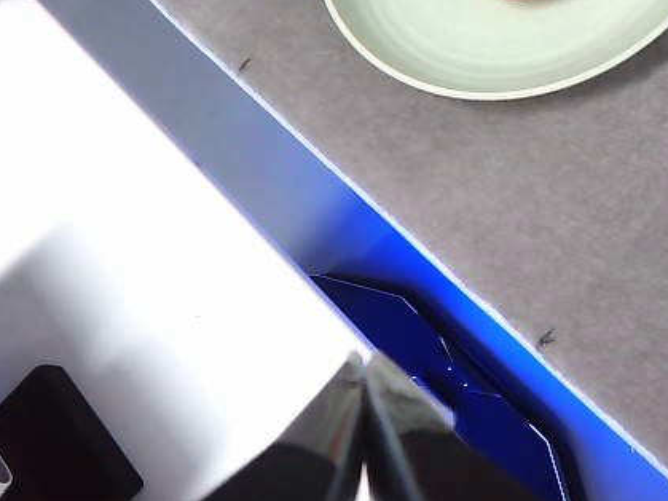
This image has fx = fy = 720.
plate (x, y): (400, 2)
estimated 3D distance, the spot at pixel (321, 264) to the spot at pixel (622, 120) (centimetres): 89.3
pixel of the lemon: not in the image
